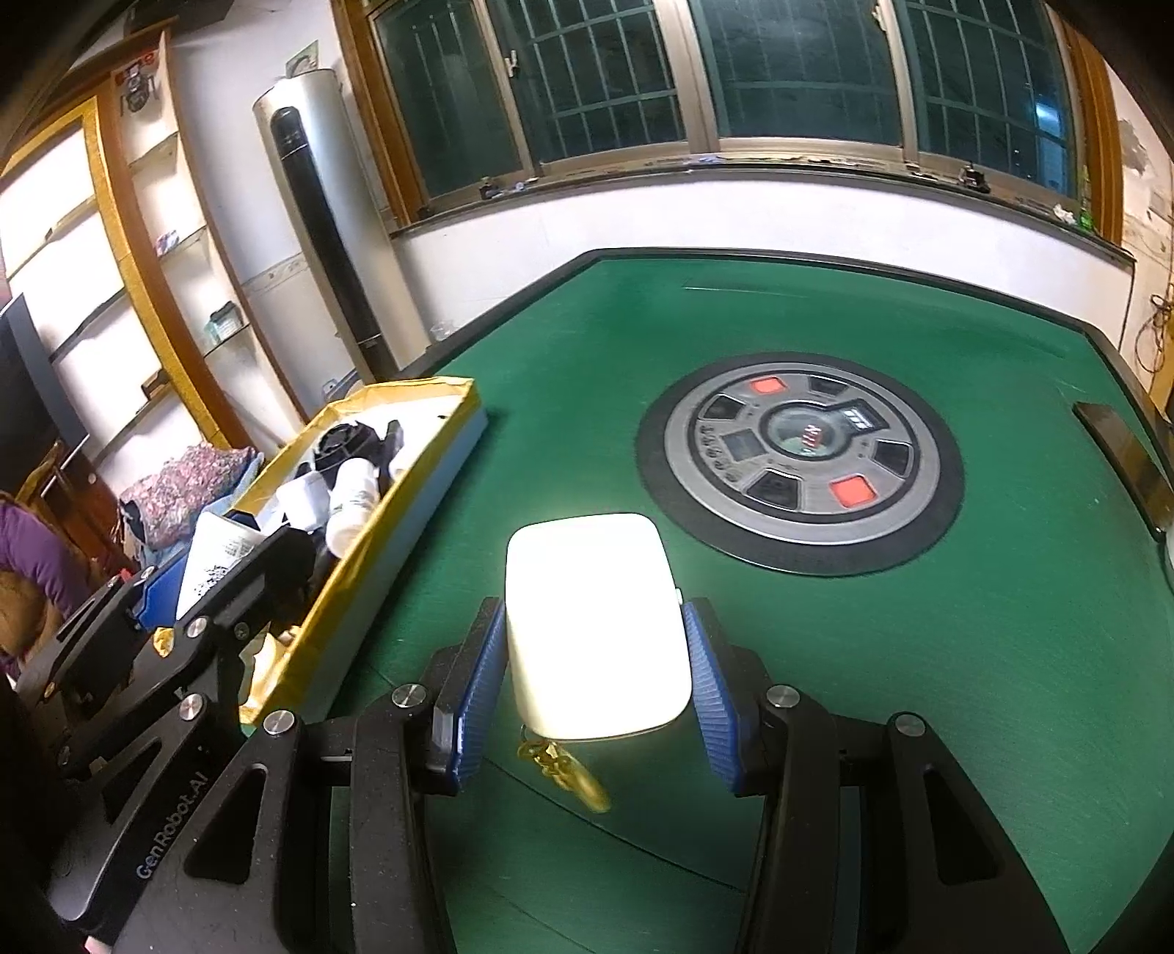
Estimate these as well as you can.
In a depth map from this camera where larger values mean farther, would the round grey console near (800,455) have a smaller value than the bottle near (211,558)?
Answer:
no
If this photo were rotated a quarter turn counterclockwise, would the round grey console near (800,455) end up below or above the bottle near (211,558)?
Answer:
above
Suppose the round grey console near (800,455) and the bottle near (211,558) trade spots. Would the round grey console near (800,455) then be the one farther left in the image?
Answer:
yes
